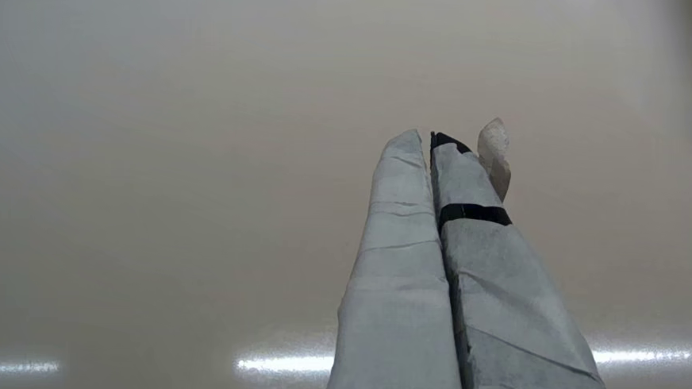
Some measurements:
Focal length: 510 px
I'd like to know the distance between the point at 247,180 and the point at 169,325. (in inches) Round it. About 3 in.
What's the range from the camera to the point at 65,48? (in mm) About 360 mm.
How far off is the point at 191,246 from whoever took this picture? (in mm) About 261 mm.
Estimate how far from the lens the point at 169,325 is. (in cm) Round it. About 24 cm.
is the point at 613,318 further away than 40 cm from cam No.
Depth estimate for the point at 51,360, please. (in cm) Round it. About 24 cm.
